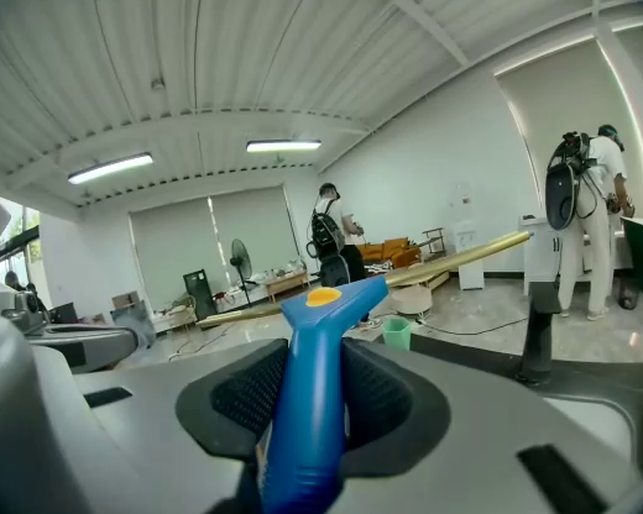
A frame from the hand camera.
Q1. Give me the range from the camera to the spot at 388,305.
A1. I'd say 2.47 m.

Q2. Quick one: how much further out is the spot at 392,163 than the spot at 210,99?
A2. Just about 1.50 m.

Q3. the camera and the spot at 364,184 more than 2 m apart? Answer yes or no.
A3. Yes

